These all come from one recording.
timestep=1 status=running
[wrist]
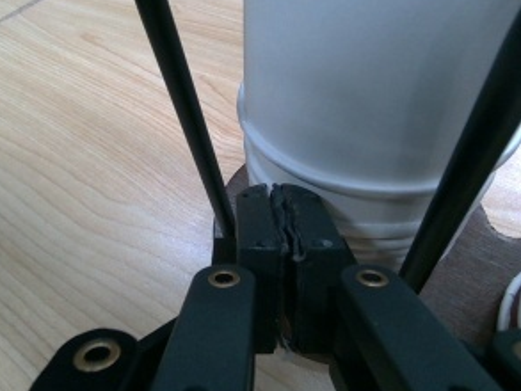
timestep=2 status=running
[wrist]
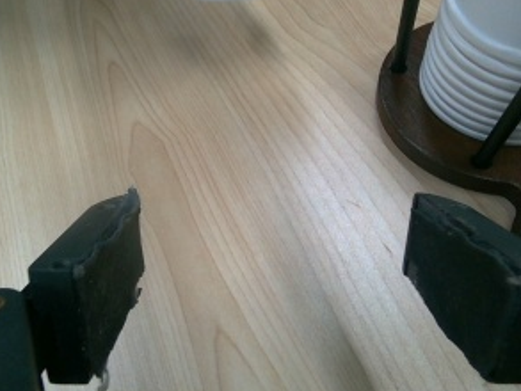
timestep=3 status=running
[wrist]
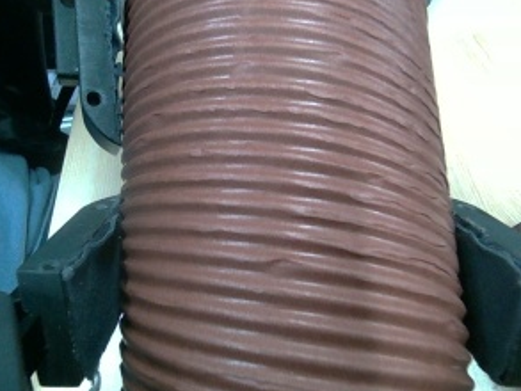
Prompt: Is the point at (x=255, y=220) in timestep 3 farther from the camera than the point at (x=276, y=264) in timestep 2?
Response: nope

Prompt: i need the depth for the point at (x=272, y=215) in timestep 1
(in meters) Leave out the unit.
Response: 0.089

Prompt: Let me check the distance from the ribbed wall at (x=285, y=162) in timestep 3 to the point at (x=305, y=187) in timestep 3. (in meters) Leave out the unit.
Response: 0.005

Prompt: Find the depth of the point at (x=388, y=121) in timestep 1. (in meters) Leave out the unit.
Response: 0.072

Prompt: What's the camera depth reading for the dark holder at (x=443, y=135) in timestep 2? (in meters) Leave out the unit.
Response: 0.179

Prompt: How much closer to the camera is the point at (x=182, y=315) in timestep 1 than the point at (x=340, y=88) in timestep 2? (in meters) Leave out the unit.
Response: 0.153

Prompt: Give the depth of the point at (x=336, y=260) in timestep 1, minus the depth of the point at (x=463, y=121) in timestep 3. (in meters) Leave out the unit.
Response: -0.200

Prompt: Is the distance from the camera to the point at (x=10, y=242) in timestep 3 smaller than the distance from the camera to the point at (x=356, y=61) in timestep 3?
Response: nope

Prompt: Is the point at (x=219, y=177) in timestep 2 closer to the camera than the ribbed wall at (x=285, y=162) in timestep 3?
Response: nope

